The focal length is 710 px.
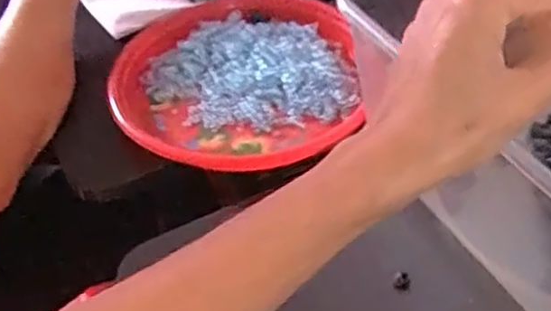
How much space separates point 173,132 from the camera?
0.609m

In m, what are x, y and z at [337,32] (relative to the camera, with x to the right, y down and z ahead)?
(0.060, -0.119, 0.688)

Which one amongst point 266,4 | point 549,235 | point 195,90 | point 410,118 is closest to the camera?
point 410,118

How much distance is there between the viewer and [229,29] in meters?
0.695

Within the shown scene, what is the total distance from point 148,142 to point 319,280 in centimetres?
17.6

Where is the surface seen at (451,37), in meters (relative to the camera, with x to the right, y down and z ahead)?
(0.071, -0.048, 0.288)

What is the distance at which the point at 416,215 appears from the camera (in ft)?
1.667

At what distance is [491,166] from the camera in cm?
55.3

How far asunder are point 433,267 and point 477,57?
0.275 meters

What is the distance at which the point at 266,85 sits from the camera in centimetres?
63.7

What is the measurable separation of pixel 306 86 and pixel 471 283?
0.713ft

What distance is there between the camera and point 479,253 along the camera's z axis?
19.51 inches

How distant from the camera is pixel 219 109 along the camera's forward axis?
0.624 meters

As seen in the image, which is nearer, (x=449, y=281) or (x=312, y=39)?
(x=449, y=281)

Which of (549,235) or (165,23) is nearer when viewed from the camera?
(549,235)

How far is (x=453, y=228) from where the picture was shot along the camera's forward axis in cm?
50.2

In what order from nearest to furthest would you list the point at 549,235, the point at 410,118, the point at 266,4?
the point at 410,118
the point at 549,235
the point at 266,4

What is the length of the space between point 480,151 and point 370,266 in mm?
262

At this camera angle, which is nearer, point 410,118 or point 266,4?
point 410,118

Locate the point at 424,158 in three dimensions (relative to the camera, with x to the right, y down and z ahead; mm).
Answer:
(60, 1, 284)

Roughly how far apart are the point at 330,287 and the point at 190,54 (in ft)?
0.873

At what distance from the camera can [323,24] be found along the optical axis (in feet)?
2.263

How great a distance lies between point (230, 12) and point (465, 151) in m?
0.469
